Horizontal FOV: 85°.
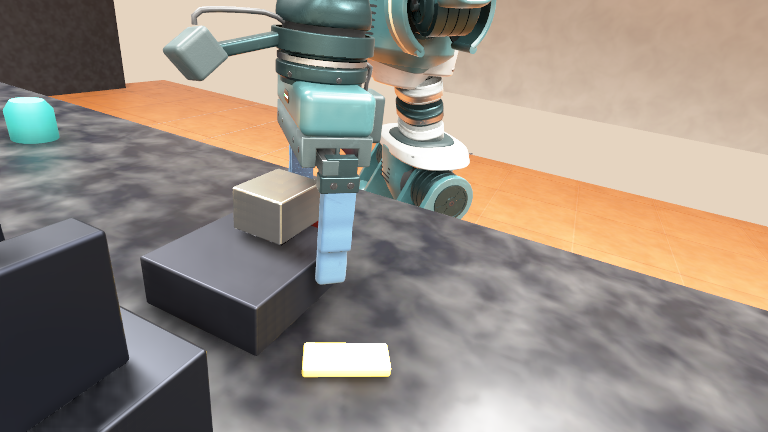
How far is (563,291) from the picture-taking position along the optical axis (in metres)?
0.39

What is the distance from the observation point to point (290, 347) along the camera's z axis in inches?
11.13

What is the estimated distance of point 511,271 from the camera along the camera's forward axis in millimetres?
406

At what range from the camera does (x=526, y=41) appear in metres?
6.76

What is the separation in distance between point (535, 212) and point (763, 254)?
1.53 m

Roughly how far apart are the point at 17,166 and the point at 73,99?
4723mm

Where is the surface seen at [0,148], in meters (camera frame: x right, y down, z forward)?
(-0.473, -0.083, 0.520)

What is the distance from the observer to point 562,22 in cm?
646.0

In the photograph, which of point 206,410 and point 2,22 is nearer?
point 206,410

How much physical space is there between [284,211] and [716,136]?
7.74 metres

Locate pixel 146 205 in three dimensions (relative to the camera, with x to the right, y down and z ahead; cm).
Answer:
(-24.5, -1.1, 43.5)

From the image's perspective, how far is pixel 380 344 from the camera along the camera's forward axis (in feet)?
0.93

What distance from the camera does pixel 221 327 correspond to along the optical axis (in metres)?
0.28

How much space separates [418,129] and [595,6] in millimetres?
6725

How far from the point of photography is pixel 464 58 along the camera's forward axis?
23.761ft

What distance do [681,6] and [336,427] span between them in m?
7.56

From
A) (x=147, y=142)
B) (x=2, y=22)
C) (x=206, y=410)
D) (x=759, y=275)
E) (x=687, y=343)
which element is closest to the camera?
(x=206, y=410)

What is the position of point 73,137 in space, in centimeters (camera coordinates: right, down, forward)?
(-43.0, -10.9, 58.4)

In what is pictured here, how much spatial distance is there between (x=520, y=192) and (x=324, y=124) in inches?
130.84

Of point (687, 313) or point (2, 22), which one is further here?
point (2, 22)

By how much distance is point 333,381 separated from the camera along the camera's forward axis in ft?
0.86

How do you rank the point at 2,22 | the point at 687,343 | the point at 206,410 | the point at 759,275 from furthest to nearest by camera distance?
the point at 2,22
the point at 759,275
the point at 687,343
the point at 206,410

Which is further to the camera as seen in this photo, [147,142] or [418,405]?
[147,142]
